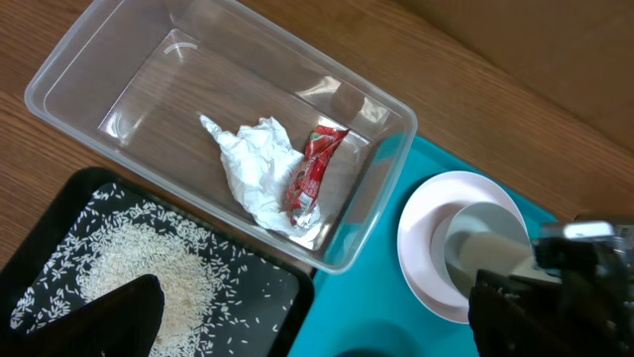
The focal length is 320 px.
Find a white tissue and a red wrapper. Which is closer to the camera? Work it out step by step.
White tissue: pixel (261, 159), depth ≈ 34.6 cm
Red wrapper: pixel (327, 137), depth ≈ 39.6 cm
Comparison: 34.6 < 39.6
Closer: white tissue
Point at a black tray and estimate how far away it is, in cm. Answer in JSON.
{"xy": [57, 222], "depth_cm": 32.4}
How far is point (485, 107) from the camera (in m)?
0.473
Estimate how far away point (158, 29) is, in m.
0.368
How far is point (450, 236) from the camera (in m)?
0.365
